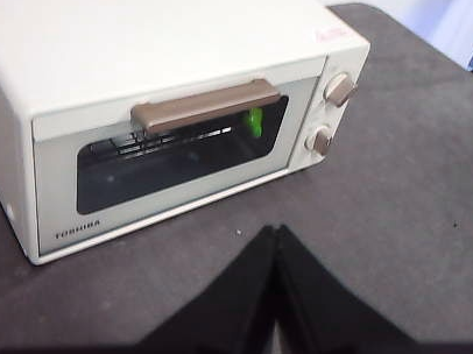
<question>Moving forward 40 cm along where it's aimed, does the hand stay short of the oven at (162,79)?</question>
<answer>Nope.</answer>
<question>If the gripper were to line up with the oven at (162,79), would it shift left or right?</question>
<answer>From what I can see, left.</answer>
<question>What's the depth to the green cap at (258,121) (cm)?</question>
<answer>The green cap at (258,121) sits about 55.8 cm away.</answer>
<question>In this wrist-cam shot, is the green cap at (258,121) right of the fingers?</question>
<answer>Nope.</answer>
